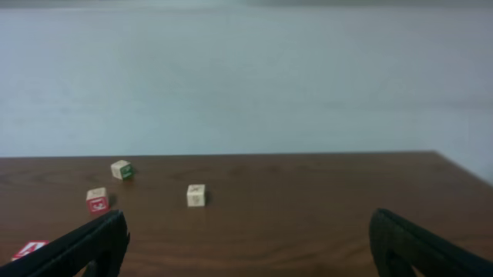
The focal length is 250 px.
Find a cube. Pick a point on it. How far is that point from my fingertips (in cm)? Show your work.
Where the fingertips would meet: at (243, 229), depth ≈ 9.5 cm
Cube: at (122, 170), depth ≈ 54.4 cm
Ahead = object depth − fingertip depth = 54.4 − 9.5 = 44.9 cm
Right of the fingertips ≈ -26.6 cm
Down from the fingertips ≈ 3.7 cm
Distance = √(ahead² + right² + down²) = √(44.9² + (-26.6)² + 3.7²) = 52.3 cm
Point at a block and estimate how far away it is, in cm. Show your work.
Location: (196, 192)
Edges: (196, 185), (196, 206)
Size in the image = 206 − 185 = 21 px
Actual size ≈ 4.0 cm
Depth = focal length × actual size ÷ size in the image = 250 × 4.0 ÷ 21 = 47.6 cm
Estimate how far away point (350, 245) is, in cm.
38.2
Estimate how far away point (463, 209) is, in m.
0.46
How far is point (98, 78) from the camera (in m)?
0.61
